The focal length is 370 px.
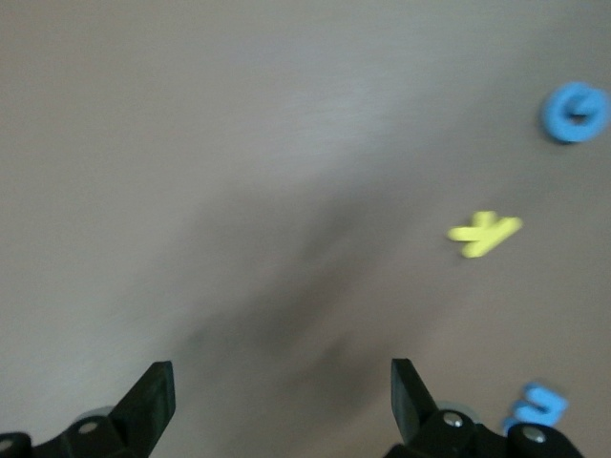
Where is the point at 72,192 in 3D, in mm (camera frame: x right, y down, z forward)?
(-147, -24, 228)

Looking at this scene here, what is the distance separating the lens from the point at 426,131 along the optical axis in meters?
0.219

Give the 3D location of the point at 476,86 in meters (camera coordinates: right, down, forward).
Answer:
(0.099, -0.084, 0.215)

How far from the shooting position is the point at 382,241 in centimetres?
22.9

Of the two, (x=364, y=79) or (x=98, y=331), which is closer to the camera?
(x=364, y=79)

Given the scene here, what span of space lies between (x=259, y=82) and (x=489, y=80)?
0.135m

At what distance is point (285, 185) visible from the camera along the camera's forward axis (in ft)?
0.739

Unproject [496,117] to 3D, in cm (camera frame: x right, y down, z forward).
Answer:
(11.2, -6.7, 21.7)

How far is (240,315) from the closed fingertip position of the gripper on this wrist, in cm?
8.1

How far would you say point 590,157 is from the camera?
220 millimetres

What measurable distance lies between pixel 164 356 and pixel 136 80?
17.4 centimetres

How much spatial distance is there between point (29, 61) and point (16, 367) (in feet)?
0.646

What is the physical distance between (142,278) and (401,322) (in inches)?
6.62

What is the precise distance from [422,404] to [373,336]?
4.92 inches

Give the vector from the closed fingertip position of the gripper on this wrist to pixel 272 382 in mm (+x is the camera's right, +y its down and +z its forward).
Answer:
(-13, 41, 81)

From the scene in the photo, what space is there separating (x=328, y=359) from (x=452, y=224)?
116 millimetres

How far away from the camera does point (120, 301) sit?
0.782 feet

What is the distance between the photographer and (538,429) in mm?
95

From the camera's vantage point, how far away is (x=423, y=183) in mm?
224

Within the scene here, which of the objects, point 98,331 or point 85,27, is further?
point 98,331

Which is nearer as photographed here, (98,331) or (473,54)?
(473,54)

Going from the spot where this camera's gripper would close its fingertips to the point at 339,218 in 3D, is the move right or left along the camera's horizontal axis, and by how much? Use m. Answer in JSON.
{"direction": "right", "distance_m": 0.030}

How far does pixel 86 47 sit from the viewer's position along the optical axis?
0.705 feet

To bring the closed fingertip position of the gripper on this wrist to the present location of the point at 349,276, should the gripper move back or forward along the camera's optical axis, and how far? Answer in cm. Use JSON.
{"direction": "forward", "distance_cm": 6.9}

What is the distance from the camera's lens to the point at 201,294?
23.6cm
